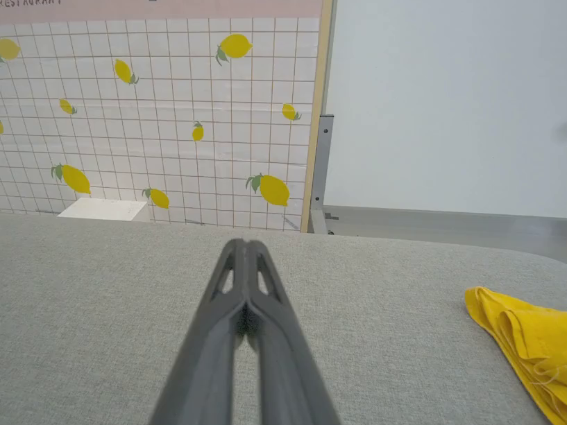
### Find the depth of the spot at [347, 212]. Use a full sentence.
The spot at [347, 212] sits 118cm from the camera.

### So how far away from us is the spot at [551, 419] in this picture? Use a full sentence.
The scene depth at the spot at [551, 419] is 24cm.

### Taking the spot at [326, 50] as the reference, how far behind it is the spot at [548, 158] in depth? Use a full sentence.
Relative to the camera, the spot at [548, 158] is deeper than the spot at [326, 50] by 28cm.

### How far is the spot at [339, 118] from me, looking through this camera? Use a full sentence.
The scene depth at the spot at [339, 118] is 104cm.

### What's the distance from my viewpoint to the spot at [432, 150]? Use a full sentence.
The range from the camera to the spot at [432, 150] is 107cm.

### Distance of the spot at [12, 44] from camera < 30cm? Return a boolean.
False

